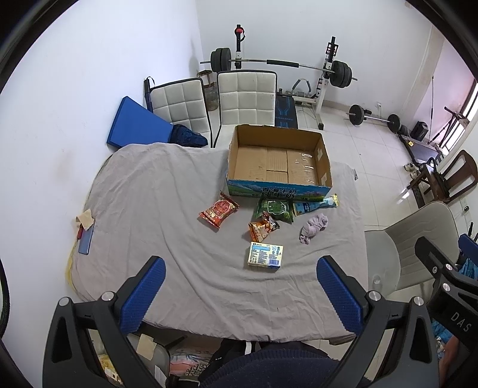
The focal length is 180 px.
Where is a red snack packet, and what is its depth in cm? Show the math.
Pixel: (224, 206)
Opposite edges: (208, 221), (230, 198)
Size in the image = sqrt((230 - 208)^2 + (221 - 198)^2) = 32 px
Real size: about 10.6 cm
Distance = focal length * real size / size in the image = 180 * 10.6 / 32 = 59.6 cm
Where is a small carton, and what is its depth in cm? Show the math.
Pixel: (263, 255)
Opposite edges: (249, 252), (281, 257)
Size in the image = sqrt((281 - 249)^2 + (257 - 252)^2) = 32 px
Real size: about 9.3 cm
Distance = focal length * real size / size in the image = 180 * 9.3 / 32 = 52.3 cm
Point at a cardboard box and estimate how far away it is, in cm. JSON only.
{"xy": [272, 162], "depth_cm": 67.7}
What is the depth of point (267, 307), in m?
0.444
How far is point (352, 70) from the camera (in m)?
1.522
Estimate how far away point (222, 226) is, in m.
0.562
